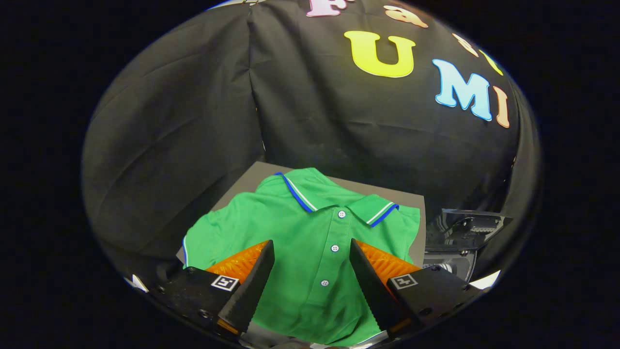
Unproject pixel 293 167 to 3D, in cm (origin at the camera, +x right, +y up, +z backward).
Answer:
(-12.7, 9.8, -96.7)

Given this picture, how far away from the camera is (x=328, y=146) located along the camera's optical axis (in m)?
0.838

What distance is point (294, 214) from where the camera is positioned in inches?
8.38

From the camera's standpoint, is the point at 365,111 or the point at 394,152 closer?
the point at 365,111

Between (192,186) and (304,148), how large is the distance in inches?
25.31

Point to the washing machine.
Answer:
(453,264)

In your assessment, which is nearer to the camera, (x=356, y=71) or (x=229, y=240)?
(x=229, y=240)

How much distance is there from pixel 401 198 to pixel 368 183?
2.181 feet

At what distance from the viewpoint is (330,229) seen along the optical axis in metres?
0.189

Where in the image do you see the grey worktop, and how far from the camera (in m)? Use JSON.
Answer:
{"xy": [411, 201], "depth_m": 0.257}

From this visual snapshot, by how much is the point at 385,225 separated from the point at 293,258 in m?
0.126

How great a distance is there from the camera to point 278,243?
0.183 m

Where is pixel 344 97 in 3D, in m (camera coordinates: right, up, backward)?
(0.138, 0.448, -0.631)

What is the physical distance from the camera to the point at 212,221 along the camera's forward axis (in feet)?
0.680

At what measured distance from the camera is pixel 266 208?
0.224 metres

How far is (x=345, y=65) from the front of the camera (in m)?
0.509

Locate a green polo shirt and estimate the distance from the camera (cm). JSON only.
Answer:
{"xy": [300, 228], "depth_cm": 19.8}

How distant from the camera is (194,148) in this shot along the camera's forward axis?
53.5 centimetres

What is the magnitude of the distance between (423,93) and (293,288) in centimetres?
86.3

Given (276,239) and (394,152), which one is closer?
(276,239)
